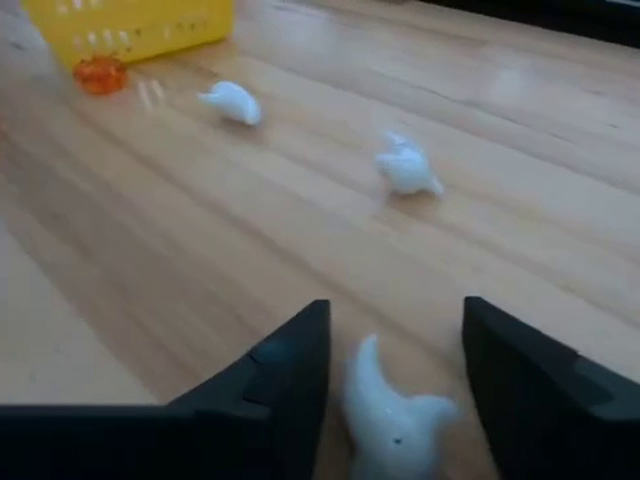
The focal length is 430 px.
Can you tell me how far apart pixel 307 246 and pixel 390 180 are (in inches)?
1.48

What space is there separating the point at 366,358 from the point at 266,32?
0.731 ft

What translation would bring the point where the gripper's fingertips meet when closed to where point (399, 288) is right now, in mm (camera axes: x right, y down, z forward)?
(2, -6, 9)

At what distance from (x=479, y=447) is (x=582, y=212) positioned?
85mm

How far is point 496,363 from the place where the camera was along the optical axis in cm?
8.1

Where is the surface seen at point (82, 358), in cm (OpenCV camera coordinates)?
(-5.8, 2.9, 11.1)

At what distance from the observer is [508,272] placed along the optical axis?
0.117 meters

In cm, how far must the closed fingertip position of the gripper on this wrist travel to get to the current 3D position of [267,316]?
3.3

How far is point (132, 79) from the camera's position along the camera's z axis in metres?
0.226

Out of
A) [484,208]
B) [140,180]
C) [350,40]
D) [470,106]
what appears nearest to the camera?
[484,208]

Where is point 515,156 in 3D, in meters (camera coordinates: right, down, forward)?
(0.072, -0.031, 0.155)

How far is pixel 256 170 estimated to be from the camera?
0.530 ft

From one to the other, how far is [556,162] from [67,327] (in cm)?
16.3

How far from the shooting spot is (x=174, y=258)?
133 mm

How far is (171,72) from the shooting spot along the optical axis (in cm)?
22.8

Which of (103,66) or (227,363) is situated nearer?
(227,363)

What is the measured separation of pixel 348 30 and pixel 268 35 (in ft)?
0.154

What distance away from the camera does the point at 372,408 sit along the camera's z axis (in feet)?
0.307

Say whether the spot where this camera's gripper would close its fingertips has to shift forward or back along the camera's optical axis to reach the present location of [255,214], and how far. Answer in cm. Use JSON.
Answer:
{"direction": "forward", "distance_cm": 3.6}

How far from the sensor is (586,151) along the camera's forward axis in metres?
0.154

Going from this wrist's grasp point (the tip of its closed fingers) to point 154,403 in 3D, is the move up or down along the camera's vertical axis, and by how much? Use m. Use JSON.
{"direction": "down", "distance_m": 0.018}

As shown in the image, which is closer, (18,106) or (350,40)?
(18,106)

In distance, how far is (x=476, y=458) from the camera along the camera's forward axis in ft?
0.277

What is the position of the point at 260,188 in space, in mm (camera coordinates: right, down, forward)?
(-20, -18, 153)

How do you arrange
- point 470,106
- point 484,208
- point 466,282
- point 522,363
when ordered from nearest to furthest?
point 522,363 < point 466,282 < point 484,208 < point 470,106

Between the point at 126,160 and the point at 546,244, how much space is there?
0.153 m

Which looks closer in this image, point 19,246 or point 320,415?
point 320,415
